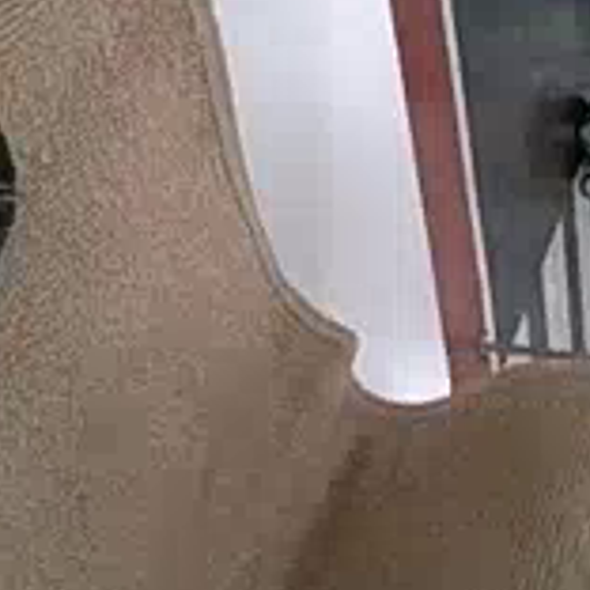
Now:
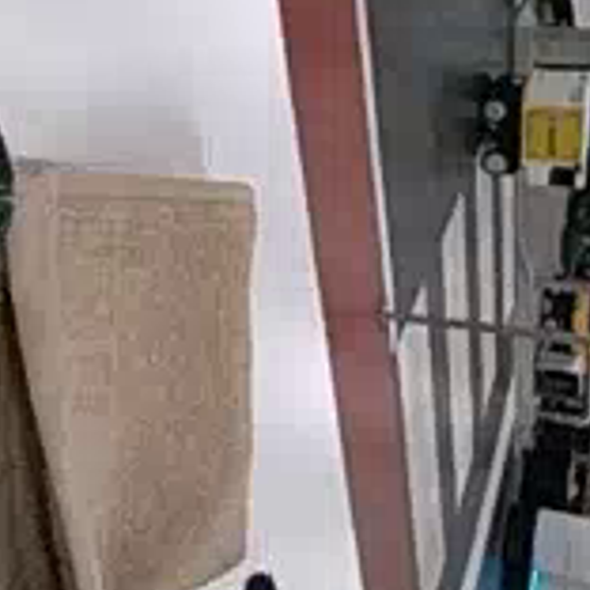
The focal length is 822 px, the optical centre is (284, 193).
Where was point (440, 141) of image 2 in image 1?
[535, 168]
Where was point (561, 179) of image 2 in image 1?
out of view
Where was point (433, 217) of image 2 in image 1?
[531, 244]
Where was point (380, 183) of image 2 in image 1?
[475, 211]
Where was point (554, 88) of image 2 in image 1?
out of view
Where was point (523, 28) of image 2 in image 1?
out of view
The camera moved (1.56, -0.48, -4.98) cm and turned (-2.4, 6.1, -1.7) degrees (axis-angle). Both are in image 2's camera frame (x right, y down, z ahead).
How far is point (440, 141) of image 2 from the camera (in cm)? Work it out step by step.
Same point in image 1: (535, 168)
Lens distortion: small
With the camera's turn undone = (535, 168) rotated by (2.4, -6.1, 1.7) degrees = (443, 141)
Shift in x = 443 - 440 = 3 px, too small to triangulate
Depth by eye ≈ 460.9 cm
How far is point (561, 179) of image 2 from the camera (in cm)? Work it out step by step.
Same point in image 1: out of view, so can't triangulate
Depth by eye ≈ 539.1 cm
